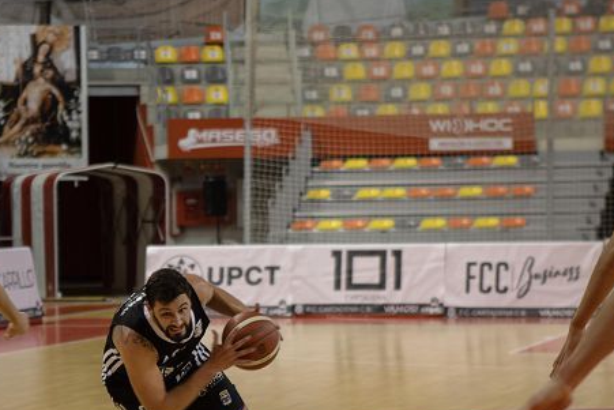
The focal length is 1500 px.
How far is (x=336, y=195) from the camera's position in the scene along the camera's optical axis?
89.4 feet

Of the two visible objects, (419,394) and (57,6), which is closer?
(419,394)

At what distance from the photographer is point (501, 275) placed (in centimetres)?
2243

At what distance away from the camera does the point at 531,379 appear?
14145 mm

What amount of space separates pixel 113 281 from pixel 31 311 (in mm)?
10174

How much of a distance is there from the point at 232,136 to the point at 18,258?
315 inches

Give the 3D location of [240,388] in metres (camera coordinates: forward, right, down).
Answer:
(13.95, -0.62, 1.71)

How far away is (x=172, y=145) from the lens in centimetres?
3025

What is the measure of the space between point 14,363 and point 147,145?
1511 cm

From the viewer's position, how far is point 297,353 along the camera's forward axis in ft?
56.9

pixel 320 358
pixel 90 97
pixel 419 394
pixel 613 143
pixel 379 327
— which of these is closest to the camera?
pixel 419 394

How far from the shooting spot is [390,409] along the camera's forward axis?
12.3m

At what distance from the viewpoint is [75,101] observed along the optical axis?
1225 inches

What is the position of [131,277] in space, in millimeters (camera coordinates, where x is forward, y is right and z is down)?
(32585, -3823, 1568)

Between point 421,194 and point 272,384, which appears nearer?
point 272,384

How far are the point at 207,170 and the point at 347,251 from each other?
9480 millimetres

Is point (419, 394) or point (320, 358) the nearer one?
point (419, 394)

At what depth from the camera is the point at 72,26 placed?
31401mm

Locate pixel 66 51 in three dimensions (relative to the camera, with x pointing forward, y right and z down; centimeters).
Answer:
(3127, -502, -321)

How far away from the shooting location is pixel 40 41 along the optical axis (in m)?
31.2

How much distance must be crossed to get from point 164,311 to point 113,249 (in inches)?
1081

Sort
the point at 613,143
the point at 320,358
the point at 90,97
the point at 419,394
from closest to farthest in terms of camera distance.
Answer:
the point at 419,394, the point at 320,358, the point at 613,143, the point at 90,97

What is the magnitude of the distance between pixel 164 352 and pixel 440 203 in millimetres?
20305
